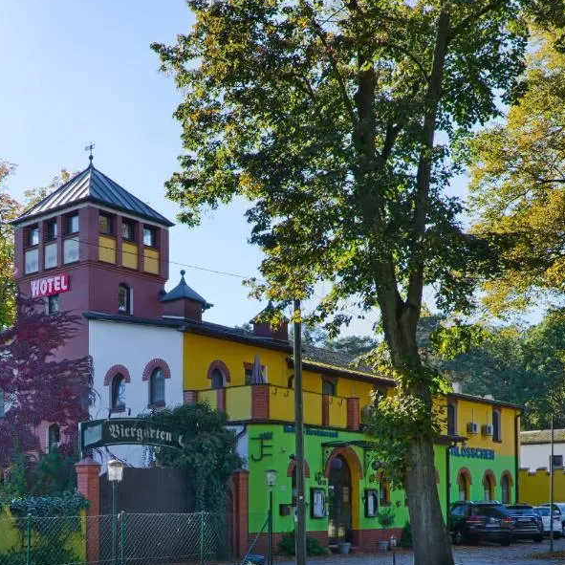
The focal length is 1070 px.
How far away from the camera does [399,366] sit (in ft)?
67.9

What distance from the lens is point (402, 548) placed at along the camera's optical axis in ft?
125

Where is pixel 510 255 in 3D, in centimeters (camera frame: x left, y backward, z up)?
(-517, -2434, 61)

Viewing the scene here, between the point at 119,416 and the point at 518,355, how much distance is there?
45.4 m

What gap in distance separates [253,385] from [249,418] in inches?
39.7

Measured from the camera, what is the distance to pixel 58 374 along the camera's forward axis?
110 feet

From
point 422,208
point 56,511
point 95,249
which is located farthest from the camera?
point 95,249

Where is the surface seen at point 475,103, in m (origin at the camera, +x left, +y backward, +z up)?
(-3.97, -22.06, 3.68)

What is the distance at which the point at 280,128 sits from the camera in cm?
2133

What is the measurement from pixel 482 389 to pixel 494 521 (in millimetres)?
36273

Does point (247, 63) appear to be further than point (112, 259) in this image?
No

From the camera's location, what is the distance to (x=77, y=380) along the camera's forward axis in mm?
33723

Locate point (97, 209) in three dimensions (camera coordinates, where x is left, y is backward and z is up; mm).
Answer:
(6195, -36002, 2440)

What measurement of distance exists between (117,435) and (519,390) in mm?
50483

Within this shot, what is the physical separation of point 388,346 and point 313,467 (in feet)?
47.2

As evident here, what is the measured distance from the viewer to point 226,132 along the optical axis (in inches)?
886

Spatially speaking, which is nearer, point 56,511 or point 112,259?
point 56,511

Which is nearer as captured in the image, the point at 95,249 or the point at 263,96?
the point at 263,96

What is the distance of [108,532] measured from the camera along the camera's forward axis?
25.2 m

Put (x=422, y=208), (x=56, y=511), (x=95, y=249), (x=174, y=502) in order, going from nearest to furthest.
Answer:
1. (x=422, y=208)
2. (x=56, y=511)
3. (x=174, y=502)
4. (x=95, y=249)

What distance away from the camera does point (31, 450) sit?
32.4m

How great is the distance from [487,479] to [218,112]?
109ft

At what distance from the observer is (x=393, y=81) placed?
23.4m
